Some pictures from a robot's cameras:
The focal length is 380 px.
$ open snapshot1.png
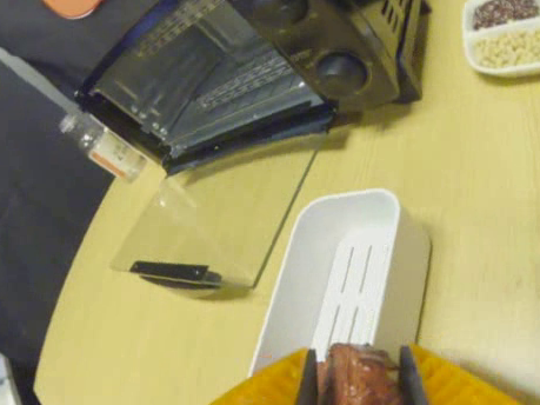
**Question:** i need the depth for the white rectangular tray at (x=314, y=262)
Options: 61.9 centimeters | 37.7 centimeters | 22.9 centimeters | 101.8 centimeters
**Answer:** 22.9 centimeters

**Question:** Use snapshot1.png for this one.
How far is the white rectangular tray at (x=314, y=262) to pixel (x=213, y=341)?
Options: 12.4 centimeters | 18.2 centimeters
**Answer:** 12.4 centimeters

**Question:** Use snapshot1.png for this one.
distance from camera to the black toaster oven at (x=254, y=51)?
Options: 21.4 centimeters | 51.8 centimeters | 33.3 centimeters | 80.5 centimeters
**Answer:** 51.8 centimeters

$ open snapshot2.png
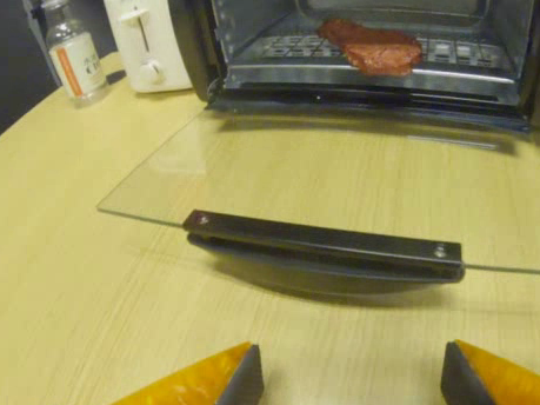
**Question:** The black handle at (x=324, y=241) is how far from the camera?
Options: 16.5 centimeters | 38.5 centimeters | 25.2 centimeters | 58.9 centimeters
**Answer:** 16.5 centimeters

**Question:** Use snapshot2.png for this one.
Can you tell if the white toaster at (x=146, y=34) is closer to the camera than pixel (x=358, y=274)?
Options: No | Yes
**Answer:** No

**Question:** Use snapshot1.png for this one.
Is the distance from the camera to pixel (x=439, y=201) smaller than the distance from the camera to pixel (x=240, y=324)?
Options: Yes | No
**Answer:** Yes

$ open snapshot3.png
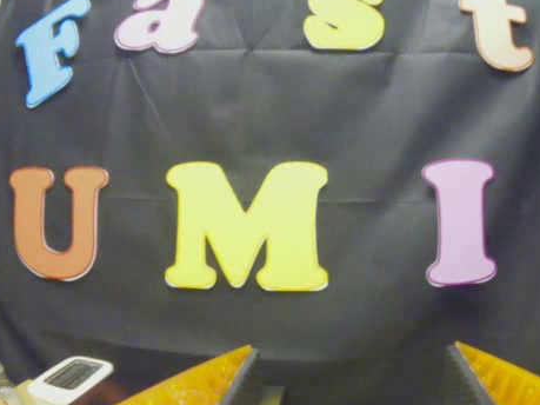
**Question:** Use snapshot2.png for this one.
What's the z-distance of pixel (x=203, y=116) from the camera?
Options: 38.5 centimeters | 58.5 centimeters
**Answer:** 38.5 centimeters

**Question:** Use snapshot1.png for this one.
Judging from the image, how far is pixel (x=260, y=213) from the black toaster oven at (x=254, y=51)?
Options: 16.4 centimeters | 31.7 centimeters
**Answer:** 31.7 centimeters

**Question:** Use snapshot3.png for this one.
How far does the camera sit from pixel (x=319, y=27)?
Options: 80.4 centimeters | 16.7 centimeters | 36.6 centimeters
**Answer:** 80.4 centimeters

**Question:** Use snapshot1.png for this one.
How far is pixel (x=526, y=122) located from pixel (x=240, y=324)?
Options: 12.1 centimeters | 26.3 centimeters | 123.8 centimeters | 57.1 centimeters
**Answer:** 26.3 centimeters

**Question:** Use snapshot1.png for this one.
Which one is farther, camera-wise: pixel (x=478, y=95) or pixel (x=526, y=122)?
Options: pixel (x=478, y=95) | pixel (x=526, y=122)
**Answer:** pixel (x=478, y=95)

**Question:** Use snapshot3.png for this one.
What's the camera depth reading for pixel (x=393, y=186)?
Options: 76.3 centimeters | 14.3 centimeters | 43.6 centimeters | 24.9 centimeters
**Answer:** 76.3 centimeters

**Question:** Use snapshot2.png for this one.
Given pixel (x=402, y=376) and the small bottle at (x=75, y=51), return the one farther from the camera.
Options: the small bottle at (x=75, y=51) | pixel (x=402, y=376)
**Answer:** the small bottle at (x=75, y=51)

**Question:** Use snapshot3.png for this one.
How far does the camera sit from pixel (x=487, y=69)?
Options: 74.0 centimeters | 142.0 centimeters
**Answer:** 74.0 centimeters

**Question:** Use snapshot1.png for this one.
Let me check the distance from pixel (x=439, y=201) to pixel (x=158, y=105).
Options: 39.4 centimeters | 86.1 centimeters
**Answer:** 39.4 centimeters

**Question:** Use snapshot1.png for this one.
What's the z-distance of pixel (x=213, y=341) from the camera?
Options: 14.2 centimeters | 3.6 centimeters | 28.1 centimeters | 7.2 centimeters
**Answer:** 28.1 centimeters

